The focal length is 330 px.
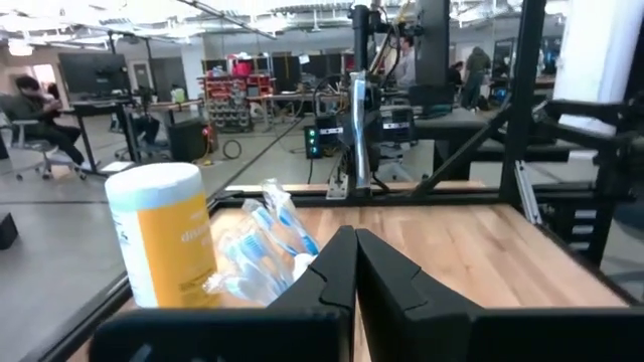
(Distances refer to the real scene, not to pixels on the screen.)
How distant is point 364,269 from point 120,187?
0.361 meters

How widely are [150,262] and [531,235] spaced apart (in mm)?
650

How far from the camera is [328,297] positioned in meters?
0.062

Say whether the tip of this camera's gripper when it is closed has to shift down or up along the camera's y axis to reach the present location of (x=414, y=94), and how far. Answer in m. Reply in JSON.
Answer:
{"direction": "up", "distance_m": 0.367}

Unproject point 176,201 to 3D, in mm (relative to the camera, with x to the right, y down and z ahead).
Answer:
(-172, 20, 376)

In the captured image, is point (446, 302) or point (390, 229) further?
point (390, 229)

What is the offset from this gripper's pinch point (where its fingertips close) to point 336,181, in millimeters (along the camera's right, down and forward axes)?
(23, -26, 800)

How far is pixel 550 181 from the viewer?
82.7 cm

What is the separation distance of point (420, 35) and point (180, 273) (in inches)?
44.74

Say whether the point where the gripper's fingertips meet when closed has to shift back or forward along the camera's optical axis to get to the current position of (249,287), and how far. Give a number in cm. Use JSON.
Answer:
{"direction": "forward", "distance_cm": 16.9}

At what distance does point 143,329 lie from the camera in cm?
3.5

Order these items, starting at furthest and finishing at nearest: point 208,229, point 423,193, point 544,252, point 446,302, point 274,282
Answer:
point 423,193 → point 544,252 → point 208,229 → point 274,282 → point 446,302

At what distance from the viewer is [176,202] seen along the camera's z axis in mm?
376

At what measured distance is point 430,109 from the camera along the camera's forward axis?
1.217 metres

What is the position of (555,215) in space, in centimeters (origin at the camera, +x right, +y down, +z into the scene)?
(53.9, 7.4, 75.2)

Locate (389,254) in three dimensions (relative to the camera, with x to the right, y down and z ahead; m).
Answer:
(0.017, 0.018, 0.084)

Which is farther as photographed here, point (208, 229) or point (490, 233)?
point (490, 233)

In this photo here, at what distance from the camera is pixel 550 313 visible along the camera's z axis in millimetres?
35

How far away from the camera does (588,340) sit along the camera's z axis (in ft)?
0.118

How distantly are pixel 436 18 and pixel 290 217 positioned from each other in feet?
3.139

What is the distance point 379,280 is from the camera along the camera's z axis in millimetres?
73

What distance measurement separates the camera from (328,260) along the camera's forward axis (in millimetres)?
79

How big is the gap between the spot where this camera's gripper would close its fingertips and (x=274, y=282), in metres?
0.222

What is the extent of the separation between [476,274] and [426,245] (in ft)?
0.350

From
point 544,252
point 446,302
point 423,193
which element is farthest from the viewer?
point 423,193

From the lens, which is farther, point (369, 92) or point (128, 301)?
point (369, 92)

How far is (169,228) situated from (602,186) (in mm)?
900
